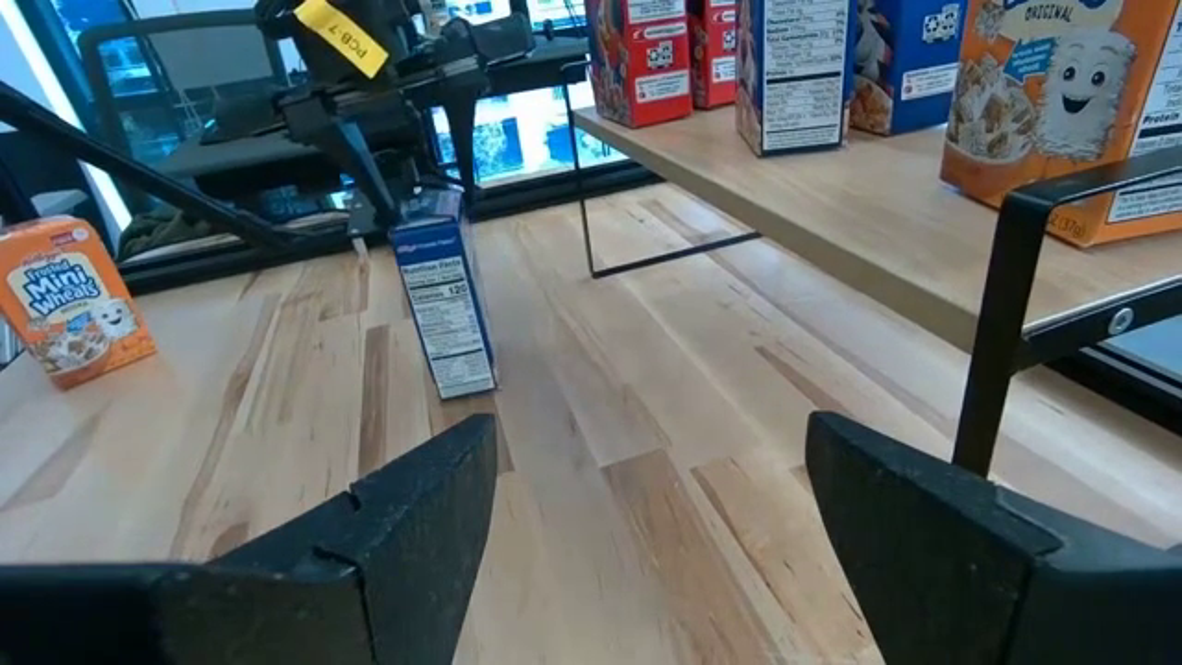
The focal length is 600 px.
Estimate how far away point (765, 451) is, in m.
0.33
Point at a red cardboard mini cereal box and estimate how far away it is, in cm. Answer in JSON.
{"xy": [638, 26], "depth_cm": 35.5}
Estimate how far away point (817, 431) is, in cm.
10.2
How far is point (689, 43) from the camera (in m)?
0.39
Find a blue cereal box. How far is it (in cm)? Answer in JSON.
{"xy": [795, 91], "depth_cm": 26.7}
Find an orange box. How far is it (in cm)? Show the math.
Pixel: (67, 307)
Endpoints: (24, 224), (102, 374)
Size in the image = √((102 - 24)² + (374 - 224)²) = 169 px
Real size ≈ 12.7 cm
Distance from the camera = focal length · real size / size in the image = 600 · 12.7 / 169 = 45.1 cm
